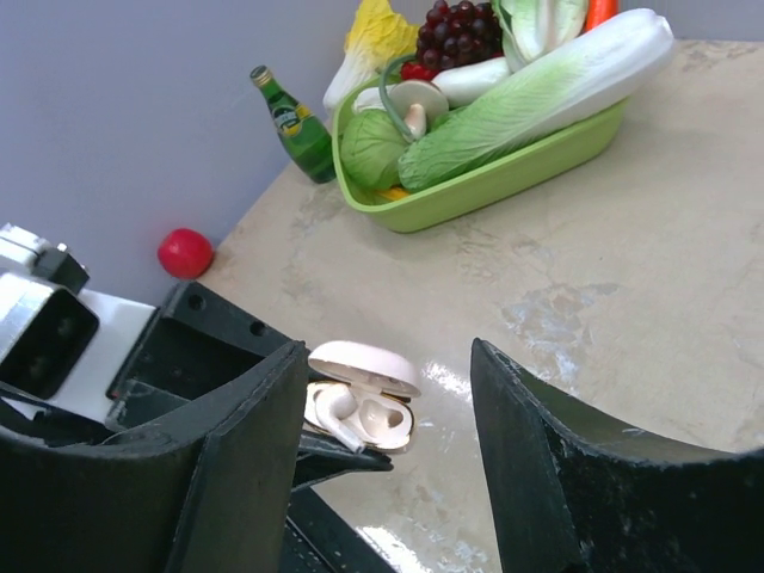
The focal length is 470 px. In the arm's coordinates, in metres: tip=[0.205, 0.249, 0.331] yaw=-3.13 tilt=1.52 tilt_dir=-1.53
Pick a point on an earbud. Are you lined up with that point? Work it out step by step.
Earbud: pixel (336, 402)
Going straight down, the gripper lands at: (546, 525)
Error right in the image ≈ -0.042 m
Error up in the image ≈ 0.005 m
Image right, in the arm's axes = (cos(yaw), sin(yaw)) = (cos(-3.13), sin(-3.13)) = (-1.000, -0.012)
Image up, in the arm's axes = (-sin(yaw), cos(yaw)) = (0.012, -1.000)
Move = error right × image right + error up × image up = -0.042 × (-1.000, -0.012) + 0.005 × (0.012, -1.000) = (0.042, -0.004) m
New position = tip + move = (0.205, 0.249) + (0.042, -0.004) = (0.247, 0.245) m
Length of the move = √(0.042² + (-0.004)²) = 0.042 m
Lined up (within 0.02 m)? 0.042 ≥ 0.02, so no
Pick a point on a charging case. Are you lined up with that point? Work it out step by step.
Charging case: pixel (380, 379)
Going straight down, the gripper lands at: (546, 525)
Error right in the image ≈ -0.022 m
Error up in the image ≈ 0.012 m
Image right, in the arm's axes = (cos(yaw), sin(yaw)) = (cos(-3.13), sin(-3.13)) = (-1.000, -0.012)
Image up, in the arm's axes = (-sin(yaw), cos(yaw)) = (0.012, -1.000)
Move = error right × image right + error up × image up = -0.022 × (-1.000, -0.012) + 0.012 × (0.012, -1.000) = (0.022, -0.012) m
New position = tip + move = (0.205, 0.249) + (0.022, -0.012) = (0.227, 0.237) m
Length of the move = √(0.022² + (-0.012)²) = 0.025 m
Lined up (within 0.02 m)? 0.025 ≥ 0.02, so no
